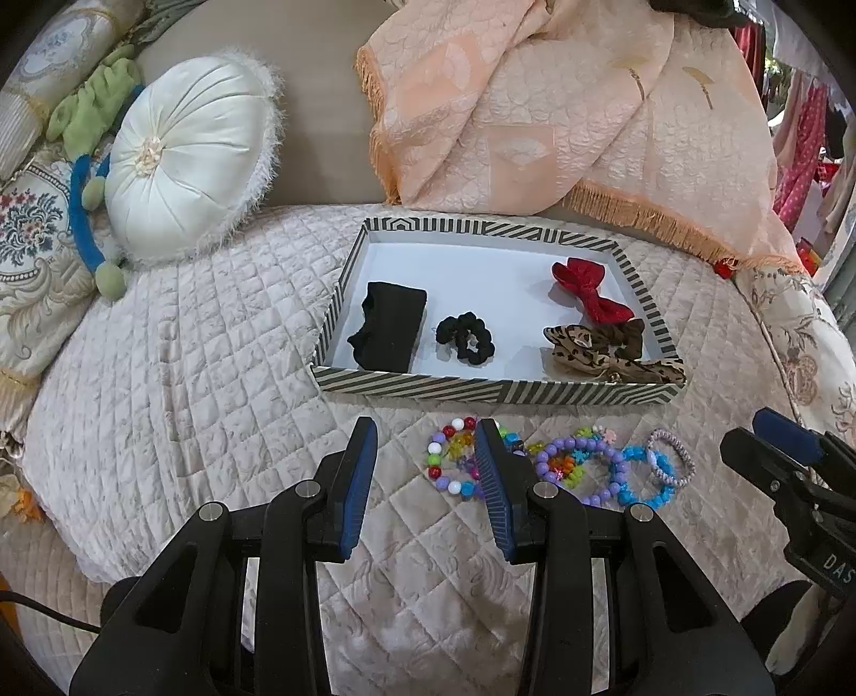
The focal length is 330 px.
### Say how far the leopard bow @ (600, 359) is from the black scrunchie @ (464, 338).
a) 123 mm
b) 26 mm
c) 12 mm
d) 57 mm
a) 123 mm

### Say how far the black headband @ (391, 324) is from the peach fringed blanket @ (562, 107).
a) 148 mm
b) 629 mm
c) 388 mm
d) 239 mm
c) 388 mm

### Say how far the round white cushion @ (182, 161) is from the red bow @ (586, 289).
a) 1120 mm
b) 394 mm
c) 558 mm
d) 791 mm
c) 558 mm

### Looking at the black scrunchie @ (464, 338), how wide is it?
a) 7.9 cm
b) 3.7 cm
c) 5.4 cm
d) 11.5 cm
b) 3.7 cm

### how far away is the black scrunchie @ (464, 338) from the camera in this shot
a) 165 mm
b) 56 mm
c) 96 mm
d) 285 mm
d) 285 mm

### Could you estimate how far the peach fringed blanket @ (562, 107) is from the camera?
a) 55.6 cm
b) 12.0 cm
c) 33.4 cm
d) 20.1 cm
c) 33.4 cm

